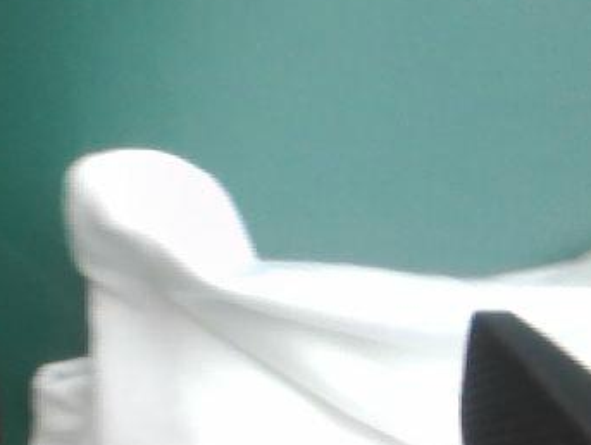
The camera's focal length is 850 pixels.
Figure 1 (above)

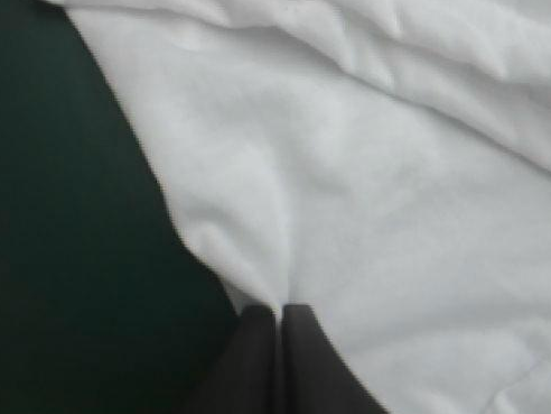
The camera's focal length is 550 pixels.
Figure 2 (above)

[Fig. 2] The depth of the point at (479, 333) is 13.5 cm.
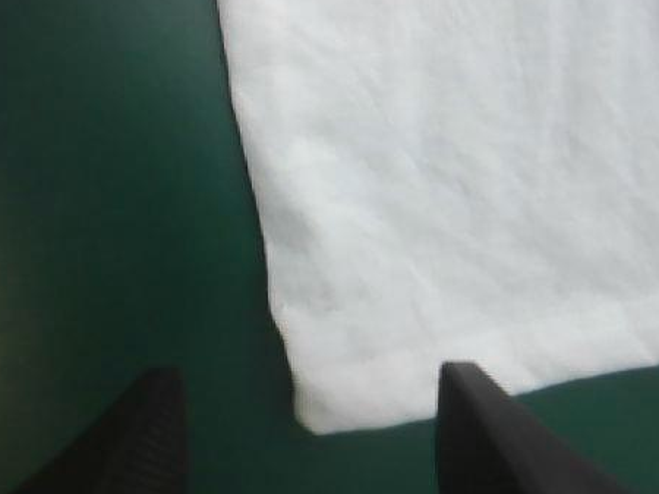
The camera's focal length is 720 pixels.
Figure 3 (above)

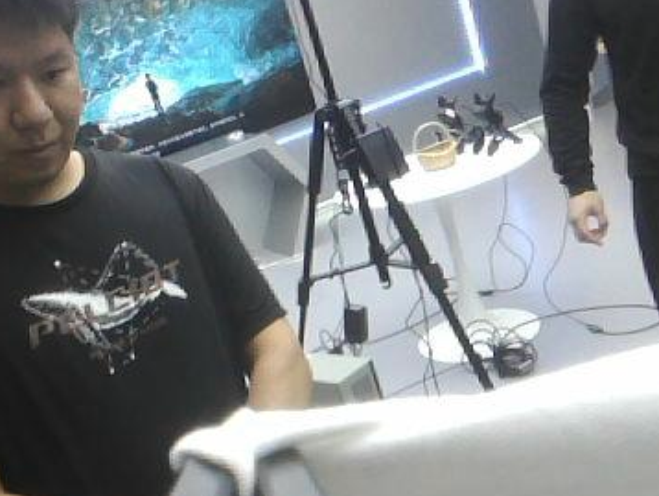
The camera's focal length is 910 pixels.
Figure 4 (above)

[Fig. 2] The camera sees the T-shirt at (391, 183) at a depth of 13.0 cm.
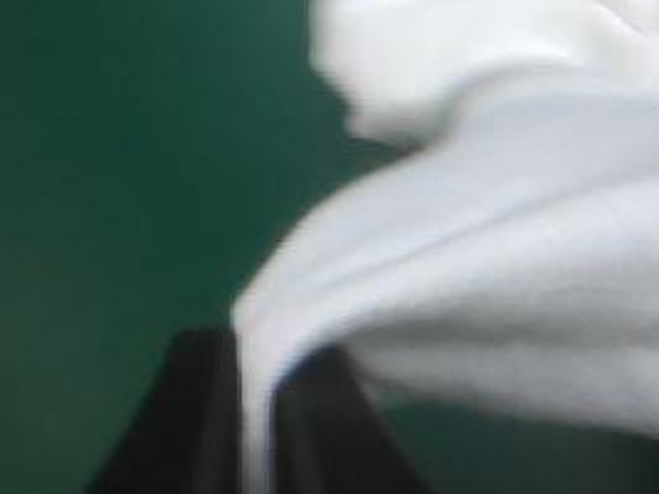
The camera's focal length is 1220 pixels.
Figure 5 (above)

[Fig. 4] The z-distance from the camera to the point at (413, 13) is 432.0 cm.
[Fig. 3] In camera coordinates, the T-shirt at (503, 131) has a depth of 19.5 cm.
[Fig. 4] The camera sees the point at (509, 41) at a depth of 439.6 cm.
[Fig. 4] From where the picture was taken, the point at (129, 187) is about 89.6 cm away.
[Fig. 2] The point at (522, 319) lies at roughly 13.6 cm from the camera.
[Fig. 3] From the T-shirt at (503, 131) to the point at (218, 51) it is 7.8 cm.
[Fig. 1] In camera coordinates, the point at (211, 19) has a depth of 26.5 cm.
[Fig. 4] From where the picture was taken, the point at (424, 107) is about 436.5 cm away.
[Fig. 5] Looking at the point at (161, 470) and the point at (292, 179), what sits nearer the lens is the point at (161, 470).
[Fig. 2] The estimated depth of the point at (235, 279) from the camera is 12.6 cm.
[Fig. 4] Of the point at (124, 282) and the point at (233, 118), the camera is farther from the point at (233, 118).
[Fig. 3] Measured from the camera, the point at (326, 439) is 20.0 cm away.
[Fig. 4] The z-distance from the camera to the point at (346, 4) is 425.5 cm.
